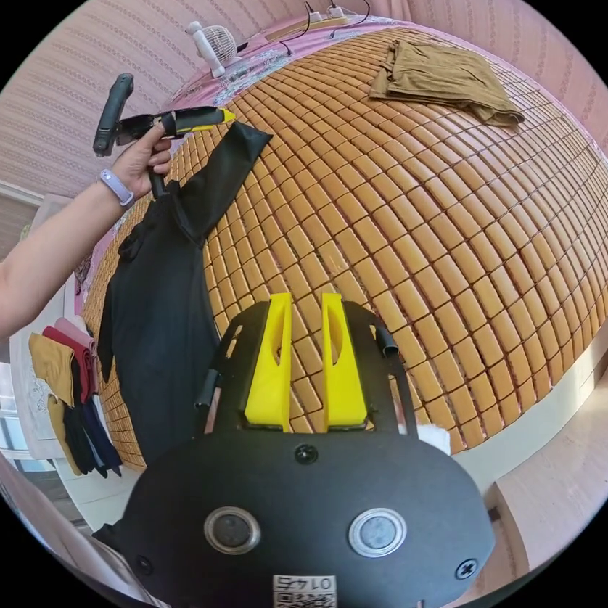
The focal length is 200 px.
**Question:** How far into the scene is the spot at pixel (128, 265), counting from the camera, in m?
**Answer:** approximately 0.439 m

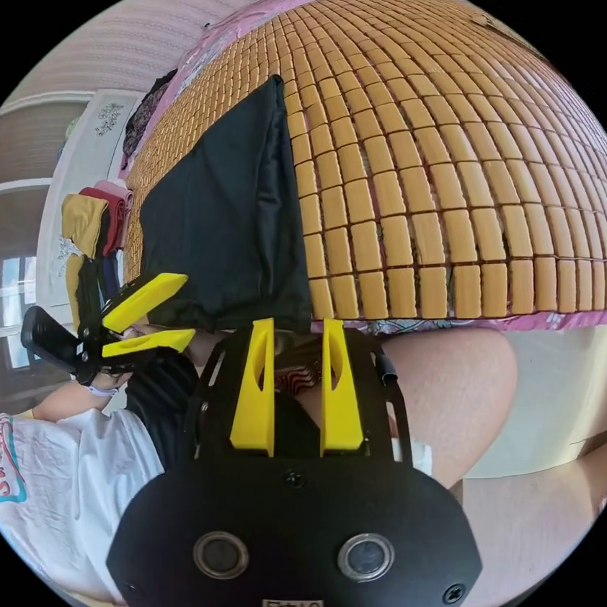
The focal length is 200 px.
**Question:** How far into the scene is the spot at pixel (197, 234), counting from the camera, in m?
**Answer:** approximately 0.294 m

